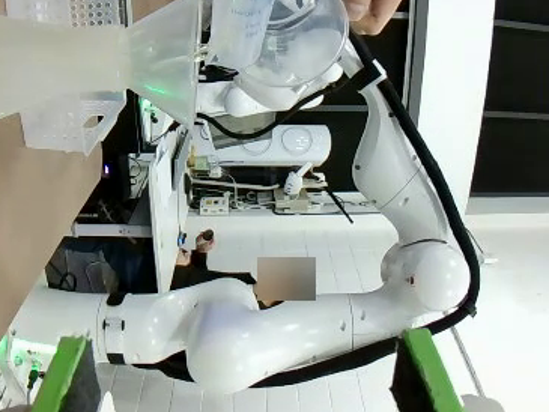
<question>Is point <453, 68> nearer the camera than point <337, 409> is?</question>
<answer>No.</answer>
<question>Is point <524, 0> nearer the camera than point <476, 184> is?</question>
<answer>Yes.</answer>
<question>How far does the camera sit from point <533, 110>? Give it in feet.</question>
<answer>15.4</answer>
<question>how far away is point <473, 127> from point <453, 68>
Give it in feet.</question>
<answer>1.9</answer>
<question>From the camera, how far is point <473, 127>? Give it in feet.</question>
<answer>15.1</answer>
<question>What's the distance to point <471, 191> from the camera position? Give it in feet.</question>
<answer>16.7</answer>
